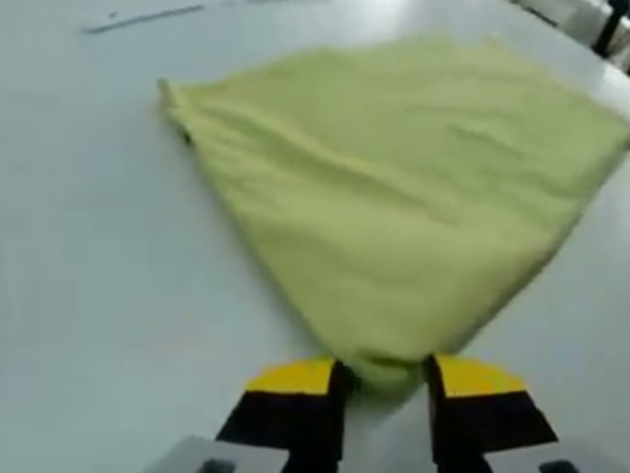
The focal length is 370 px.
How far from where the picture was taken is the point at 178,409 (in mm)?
109

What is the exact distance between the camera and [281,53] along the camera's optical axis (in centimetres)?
26.0

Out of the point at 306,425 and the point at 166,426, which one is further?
the point at 166,426

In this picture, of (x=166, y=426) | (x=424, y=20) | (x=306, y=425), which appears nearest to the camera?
(x=306, y=425)

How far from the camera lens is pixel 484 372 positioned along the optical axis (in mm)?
95

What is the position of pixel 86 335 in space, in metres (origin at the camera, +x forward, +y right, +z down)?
(0.119, -0.089, 0.039)

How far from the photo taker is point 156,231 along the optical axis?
0.151 meters

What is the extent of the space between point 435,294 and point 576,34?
2139mm

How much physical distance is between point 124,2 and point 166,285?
1.229 feet

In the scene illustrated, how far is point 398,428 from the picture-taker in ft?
0.366

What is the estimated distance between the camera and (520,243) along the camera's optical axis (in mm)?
164

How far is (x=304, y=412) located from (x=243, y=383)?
3.9 centimetres

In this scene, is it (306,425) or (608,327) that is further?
(608,327)

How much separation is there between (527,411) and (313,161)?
0.144 m

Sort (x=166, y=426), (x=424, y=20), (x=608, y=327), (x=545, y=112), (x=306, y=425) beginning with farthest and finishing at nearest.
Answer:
(x=424, y=20) → (x=545, y=112) → (x=608, y=327) → (x=166, y=426) → (x=306, y=425)

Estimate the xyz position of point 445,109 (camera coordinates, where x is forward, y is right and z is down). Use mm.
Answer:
(229, 87, -86)

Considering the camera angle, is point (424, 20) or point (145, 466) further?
point (424, 20)

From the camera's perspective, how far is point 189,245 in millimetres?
149

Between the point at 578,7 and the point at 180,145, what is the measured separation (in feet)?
7.082

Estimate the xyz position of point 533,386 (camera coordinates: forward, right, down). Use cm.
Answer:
(12.0, 8.2, 6.2)

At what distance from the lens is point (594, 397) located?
115 mm

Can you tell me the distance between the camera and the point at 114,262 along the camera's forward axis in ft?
0.456

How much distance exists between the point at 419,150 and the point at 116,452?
0.665ft
